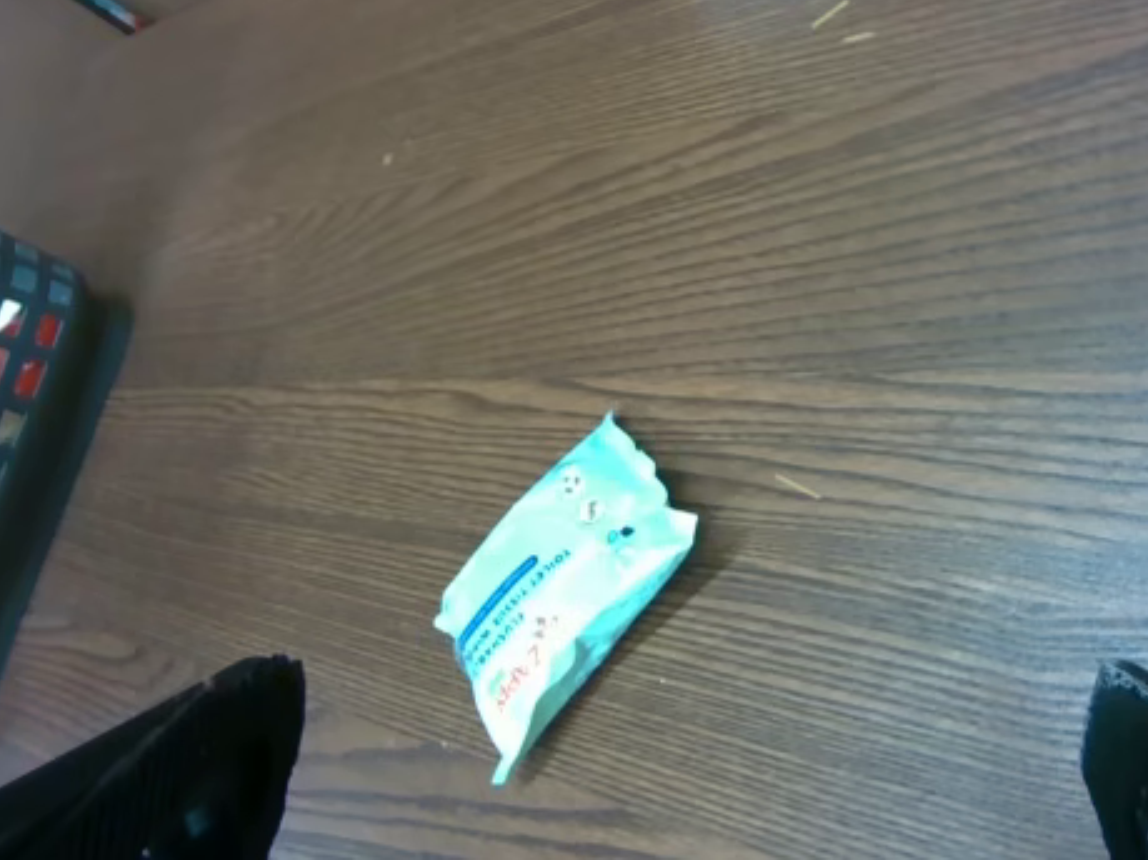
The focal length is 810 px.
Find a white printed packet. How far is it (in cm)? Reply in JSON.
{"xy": [581, 551], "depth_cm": 30.0}
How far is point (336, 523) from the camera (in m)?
0.421
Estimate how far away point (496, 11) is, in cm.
48.8
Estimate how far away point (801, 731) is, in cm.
26.8
